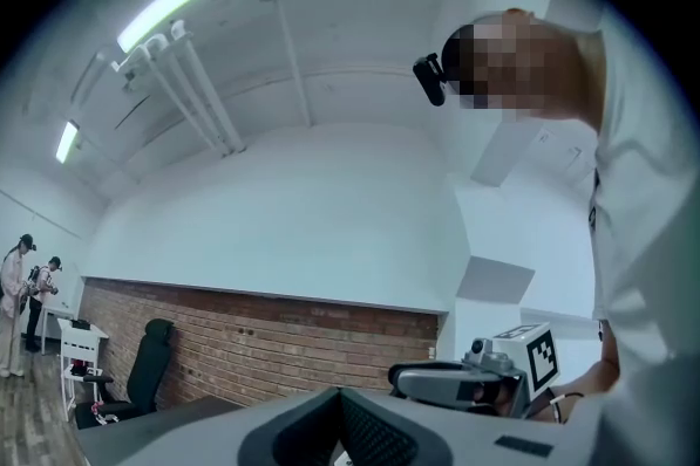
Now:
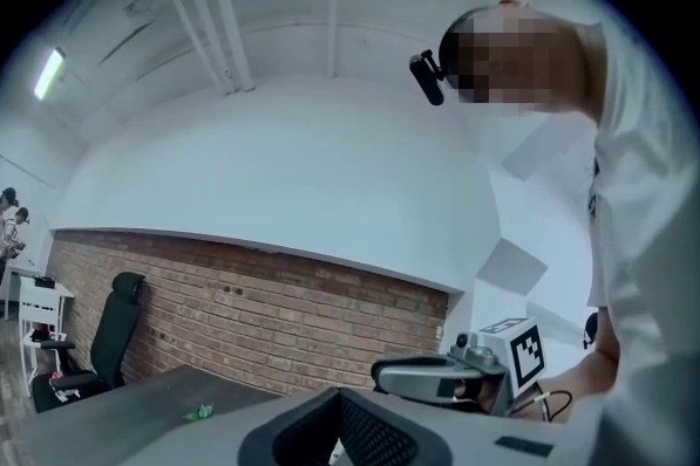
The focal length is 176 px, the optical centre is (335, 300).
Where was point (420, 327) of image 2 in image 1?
[410, 350]
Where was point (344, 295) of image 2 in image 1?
[337, 328]
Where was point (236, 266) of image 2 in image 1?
[247, 311]
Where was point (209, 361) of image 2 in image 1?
[229, 391]
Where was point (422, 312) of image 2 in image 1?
[411, 335]
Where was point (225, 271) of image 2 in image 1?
[239, 315]
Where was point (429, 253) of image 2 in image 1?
[407, 282]
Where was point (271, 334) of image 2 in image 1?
[279, 366]
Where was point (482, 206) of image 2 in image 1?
[453, 227]
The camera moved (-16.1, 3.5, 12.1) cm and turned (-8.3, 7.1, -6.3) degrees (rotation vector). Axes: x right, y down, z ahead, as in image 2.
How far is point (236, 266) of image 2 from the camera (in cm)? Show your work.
Same point in image 1: (247, 311)
Lens distortion: too large to triangulate
Depth by eye ~ 83.1 cm
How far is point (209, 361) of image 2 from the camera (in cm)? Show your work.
Same point in image 1: (229, 391)
Lens distortion: too large to triangulate
Depth by eye ~ 78.7 cm
